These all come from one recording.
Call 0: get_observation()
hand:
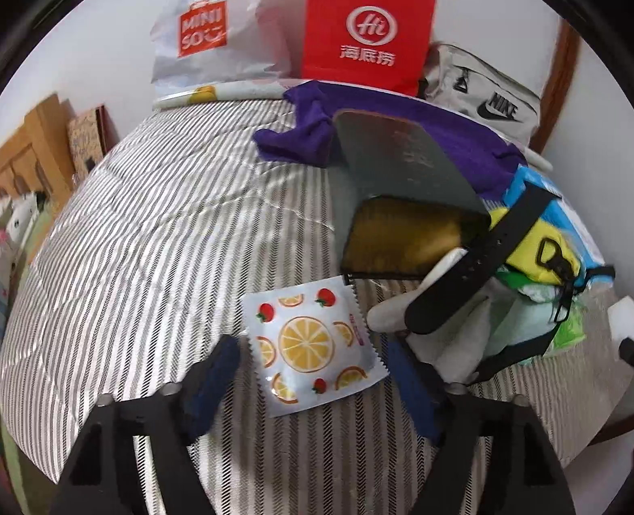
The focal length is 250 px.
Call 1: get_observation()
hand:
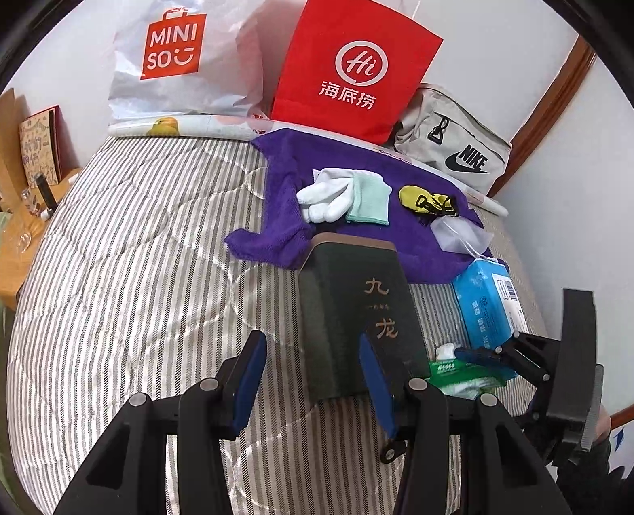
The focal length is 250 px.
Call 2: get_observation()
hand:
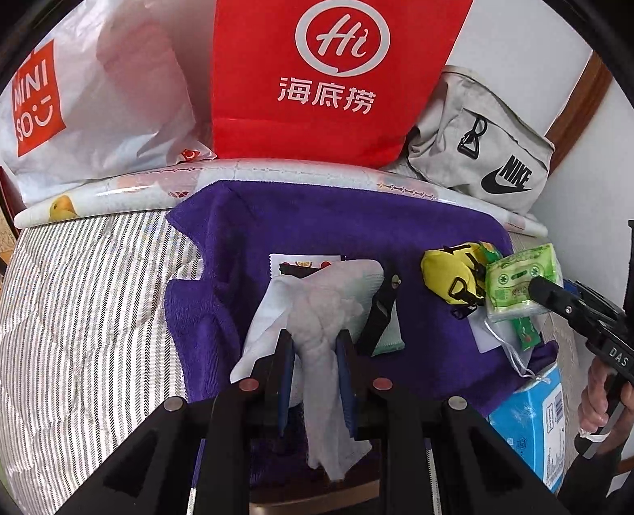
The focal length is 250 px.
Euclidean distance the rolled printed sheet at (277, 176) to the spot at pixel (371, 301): 12.9 cm
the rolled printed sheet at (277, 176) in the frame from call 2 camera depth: 20.4 cm
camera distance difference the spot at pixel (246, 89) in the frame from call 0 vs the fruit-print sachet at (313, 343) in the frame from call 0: 20.1 cm
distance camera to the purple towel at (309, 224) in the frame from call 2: 21.2 cm
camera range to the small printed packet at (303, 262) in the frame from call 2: 19.7 cm
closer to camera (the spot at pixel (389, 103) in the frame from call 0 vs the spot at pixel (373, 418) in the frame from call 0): the spot at pixel (373, 418) in the frame from call 0
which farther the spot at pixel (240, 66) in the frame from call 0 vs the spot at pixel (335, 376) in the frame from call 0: the spot at pixel (240, 66) in the frame from call 0
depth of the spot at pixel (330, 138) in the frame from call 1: 34.4 cm
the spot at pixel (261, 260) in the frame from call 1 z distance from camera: 23.2 cm
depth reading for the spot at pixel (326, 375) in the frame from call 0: 11.1 cm
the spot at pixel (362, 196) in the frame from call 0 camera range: 10.5 cm
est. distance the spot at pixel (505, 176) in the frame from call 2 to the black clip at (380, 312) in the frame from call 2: 31.5 cm
